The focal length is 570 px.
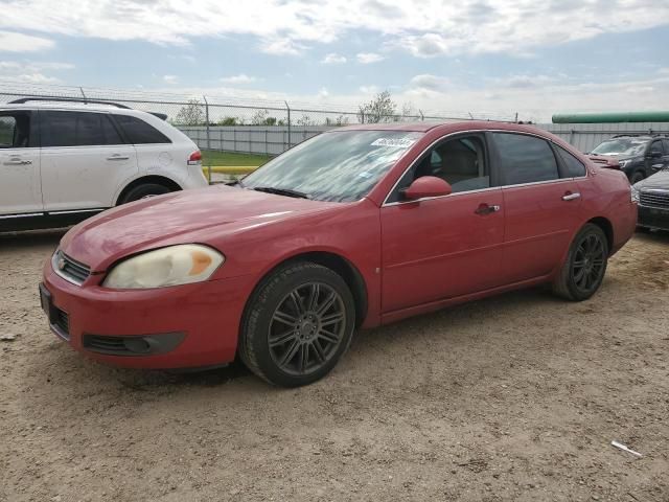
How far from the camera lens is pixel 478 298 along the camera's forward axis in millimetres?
4227

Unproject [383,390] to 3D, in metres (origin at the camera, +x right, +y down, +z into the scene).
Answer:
(0.28, 0.80, 3.29)

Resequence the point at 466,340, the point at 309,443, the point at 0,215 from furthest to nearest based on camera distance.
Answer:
1. the point at 0,215
2. the point at 466,340
3. the point at 309,443

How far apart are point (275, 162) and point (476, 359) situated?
2.17 metres

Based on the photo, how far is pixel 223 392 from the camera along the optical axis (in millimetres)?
3205

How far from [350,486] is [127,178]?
5485 mm

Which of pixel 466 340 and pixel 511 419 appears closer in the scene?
pixel 511 419

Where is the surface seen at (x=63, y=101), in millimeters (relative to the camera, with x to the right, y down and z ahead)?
(-3322, -1824, 7039)

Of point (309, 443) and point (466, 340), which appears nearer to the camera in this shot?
point (309, 443)

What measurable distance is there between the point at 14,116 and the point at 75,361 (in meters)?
4.12

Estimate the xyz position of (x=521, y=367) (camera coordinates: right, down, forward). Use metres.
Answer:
(1.18, 0.74, 3.63)

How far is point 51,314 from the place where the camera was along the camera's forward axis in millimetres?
3215

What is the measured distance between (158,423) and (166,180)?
4.77m

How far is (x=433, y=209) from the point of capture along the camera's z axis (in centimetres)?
377

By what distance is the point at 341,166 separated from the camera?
395 cm

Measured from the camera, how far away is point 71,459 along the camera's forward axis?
8.45ft

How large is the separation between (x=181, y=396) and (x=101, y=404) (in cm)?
41

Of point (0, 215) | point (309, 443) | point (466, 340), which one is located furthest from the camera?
point (0, 215)

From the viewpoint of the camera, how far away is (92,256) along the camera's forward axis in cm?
305

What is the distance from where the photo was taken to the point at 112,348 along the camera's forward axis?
2904mm

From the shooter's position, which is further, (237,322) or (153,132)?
(153,132)

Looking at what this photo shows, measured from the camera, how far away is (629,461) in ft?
8.65

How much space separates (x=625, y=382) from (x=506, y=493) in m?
1.50
